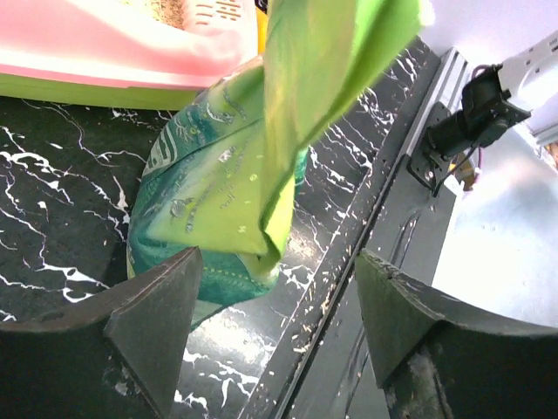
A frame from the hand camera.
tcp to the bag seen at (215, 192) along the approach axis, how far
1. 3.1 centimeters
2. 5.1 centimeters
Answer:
1. 3.1 centimeters
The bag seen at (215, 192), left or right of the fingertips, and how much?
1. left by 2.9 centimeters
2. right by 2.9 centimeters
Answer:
1. left by 2.9 centimeters
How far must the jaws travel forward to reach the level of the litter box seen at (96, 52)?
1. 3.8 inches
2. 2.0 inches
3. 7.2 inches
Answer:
3. 7.2 inches
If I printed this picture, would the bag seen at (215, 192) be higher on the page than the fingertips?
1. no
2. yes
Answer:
2. yes
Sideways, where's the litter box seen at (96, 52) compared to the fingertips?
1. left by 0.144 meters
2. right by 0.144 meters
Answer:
1. left by 0.144 meters
